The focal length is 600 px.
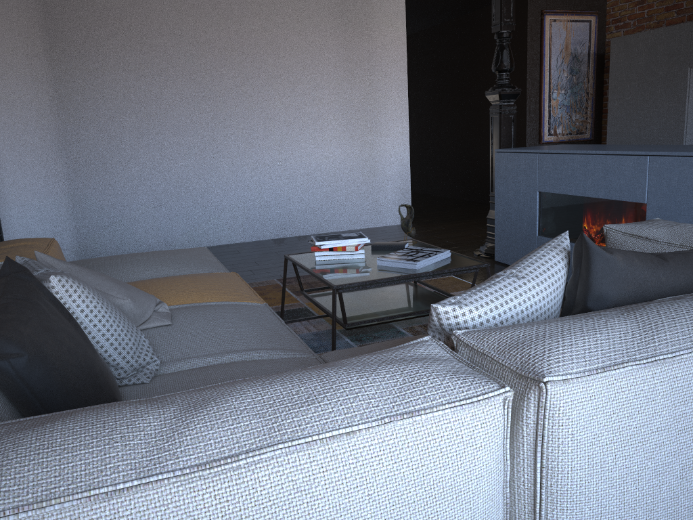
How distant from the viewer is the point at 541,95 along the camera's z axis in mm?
6873

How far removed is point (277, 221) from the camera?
6057 millimetres

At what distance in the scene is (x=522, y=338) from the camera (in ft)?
3.38

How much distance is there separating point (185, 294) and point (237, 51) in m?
3.84

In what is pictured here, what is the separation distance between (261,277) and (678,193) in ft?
8.99

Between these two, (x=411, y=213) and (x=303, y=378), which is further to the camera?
(x=411, y=213)

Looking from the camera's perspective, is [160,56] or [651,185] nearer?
[651,185]

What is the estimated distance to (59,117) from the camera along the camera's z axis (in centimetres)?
519

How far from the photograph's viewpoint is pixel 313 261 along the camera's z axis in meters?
2.97

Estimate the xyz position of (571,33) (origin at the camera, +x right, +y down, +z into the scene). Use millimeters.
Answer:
(2566, -2626, 6843)

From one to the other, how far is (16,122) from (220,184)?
179cm

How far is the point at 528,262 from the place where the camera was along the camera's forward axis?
4.42 ft

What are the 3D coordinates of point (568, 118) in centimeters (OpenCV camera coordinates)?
(260, -171, 704)

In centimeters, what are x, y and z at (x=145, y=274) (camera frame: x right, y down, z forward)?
(-102, 5, 303)

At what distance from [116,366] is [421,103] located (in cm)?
822

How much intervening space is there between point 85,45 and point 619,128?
5172 millimetres

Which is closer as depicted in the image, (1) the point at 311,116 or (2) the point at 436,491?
(2) the point at 436,491

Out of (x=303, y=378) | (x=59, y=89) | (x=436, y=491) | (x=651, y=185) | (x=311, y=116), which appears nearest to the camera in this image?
(x=436, y=491)

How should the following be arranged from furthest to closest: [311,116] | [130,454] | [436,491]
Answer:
1. [311,116]
2. [436,491]
3. [130,454]

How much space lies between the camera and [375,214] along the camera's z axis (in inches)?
254

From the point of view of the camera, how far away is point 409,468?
0.83 m

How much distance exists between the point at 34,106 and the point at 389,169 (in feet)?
11.1

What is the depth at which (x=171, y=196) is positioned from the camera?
5.65 m
